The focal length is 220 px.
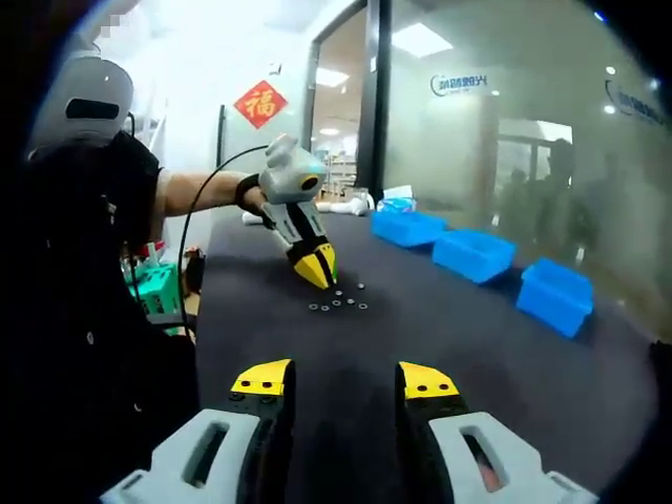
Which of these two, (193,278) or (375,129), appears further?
(193,278)

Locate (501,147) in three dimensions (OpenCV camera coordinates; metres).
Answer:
(0.446, -0.322, 0.467)

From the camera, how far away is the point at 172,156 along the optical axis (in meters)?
1.21

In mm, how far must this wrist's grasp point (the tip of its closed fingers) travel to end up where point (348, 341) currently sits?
66

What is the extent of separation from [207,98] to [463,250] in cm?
197.5

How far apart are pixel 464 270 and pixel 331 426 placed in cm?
30.9

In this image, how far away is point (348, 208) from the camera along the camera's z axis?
745 mm

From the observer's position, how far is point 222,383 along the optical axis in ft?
0.42

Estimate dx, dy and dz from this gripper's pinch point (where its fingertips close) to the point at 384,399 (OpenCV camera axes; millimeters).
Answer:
(15, 44, 4)

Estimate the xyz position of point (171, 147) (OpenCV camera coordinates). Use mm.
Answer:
(-1379, -875, 1170)

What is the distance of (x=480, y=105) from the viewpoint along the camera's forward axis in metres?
0.47

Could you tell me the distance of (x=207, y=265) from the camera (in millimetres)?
315

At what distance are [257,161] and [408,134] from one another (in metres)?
1.28

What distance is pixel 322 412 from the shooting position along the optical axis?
12.0 centimetres

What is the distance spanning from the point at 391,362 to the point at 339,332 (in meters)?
0.06

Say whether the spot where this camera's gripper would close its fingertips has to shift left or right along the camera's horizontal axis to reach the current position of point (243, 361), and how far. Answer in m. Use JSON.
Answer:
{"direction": "left", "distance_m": 0.096}

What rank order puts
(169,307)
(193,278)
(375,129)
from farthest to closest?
(193,278) > (169,307) > (375,129)

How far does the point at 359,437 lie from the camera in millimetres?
103

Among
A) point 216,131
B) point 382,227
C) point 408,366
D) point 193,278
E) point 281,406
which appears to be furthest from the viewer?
point 193,278

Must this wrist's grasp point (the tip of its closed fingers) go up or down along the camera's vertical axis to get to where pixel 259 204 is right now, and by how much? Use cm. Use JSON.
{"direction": "up", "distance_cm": 12.7}

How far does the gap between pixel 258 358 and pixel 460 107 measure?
2.721 feet

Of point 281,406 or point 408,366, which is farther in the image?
point 408,366

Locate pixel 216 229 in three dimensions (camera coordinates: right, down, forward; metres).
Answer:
(-0.347, -0.078, 0.516)

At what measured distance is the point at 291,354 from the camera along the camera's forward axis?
16.9 centimetres

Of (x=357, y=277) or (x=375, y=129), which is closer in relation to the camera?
(x=357, y=277)

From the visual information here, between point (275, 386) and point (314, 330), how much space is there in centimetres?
13.0

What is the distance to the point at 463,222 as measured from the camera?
651mm
